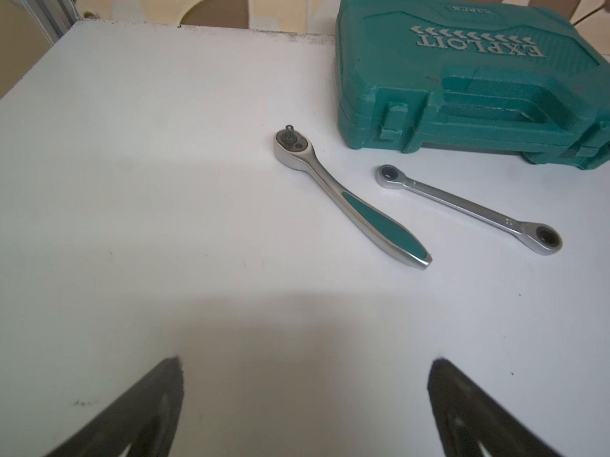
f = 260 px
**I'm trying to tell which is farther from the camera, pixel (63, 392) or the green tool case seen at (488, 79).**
The green tool case seen at (488, 79) is the more distant one.

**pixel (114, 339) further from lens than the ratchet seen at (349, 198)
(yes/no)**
no

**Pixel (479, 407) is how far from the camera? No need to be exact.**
Depth: 7 cm.

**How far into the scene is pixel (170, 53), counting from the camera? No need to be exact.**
Maybe 31 cm.

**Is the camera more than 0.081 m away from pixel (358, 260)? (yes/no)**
yes

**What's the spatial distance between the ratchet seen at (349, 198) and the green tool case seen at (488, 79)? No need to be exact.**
Close to 15 cm.

